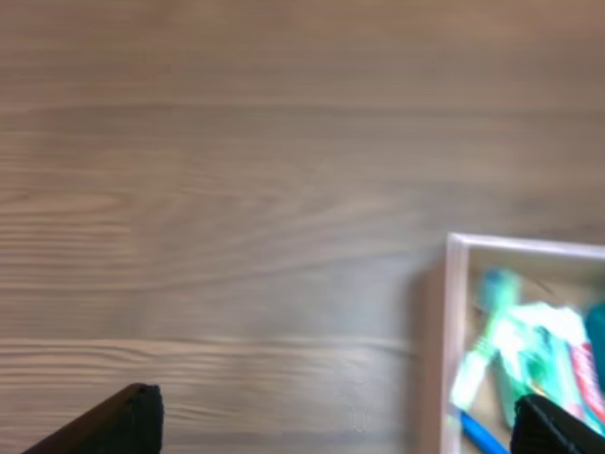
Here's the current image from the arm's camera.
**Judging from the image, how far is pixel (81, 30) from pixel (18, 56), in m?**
0.061m

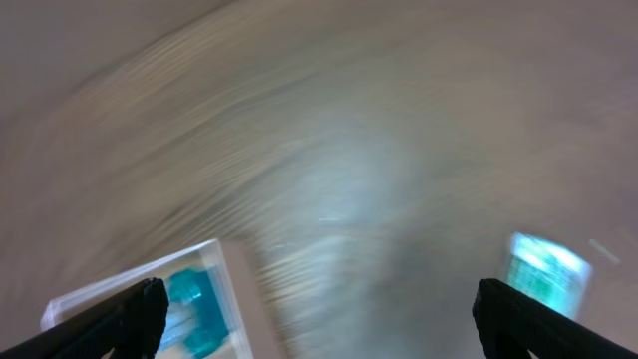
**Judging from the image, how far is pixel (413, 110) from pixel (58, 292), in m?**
0.533m

